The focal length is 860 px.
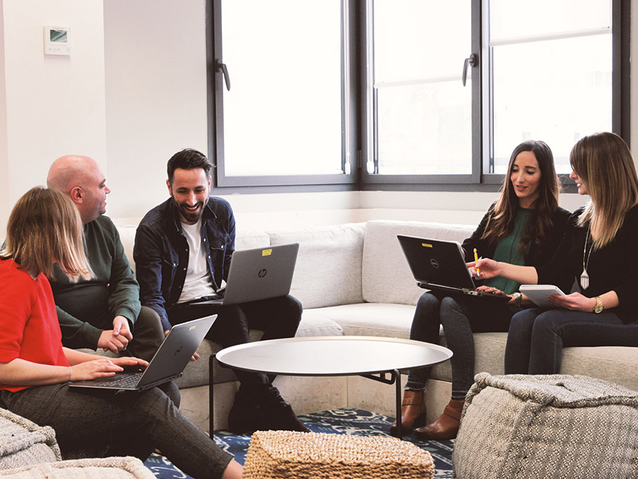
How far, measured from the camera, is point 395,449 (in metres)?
2.19

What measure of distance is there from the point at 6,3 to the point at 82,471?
2.67 metres

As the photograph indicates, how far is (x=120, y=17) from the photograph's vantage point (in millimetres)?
4567

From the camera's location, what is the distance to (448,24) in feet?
17.0

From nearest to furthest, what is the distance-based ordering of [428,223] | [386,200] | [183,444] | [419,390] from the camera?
[183,444] < [419,390] < [428,223] < [386,200]

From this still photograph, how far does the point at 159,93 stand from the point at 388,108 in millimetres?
1591

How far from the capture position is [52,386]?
242 cm

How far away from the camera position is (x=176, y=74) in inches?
190

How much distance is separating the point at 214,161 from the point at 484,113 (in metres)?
1.60

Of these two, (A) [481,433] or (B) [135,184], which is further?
(B) [135,184]

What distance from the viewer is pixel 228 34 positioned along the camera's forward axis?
5.11m

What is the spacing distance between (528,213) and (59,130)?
2169mm

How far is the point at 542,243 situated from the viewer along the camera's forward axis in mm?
3655

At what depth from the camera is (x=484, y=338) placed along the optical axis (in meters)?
3.53

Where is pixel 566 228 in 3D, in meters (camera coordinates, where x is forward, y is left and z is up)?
(3.64, -1.05, 0.05)

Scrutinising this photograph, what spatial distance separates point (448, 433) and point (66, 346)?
59.3 inches

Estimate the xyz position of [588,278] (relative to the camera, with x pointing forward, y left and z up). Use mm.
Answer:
(3463, -1085, -157)

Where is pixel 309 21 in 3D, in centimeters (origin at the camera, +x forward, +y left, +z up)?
(552, 6, 139)

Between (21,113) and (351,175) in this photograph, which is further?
(351,175)

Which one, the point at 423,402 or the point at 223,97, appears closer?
the point at 423,402

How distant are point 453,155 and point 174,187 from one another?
7.13ft

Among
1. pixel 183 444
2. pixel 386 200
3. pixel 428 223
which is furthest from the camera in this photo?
pixel 386 200

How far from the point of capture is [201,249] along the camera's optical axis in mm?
3780
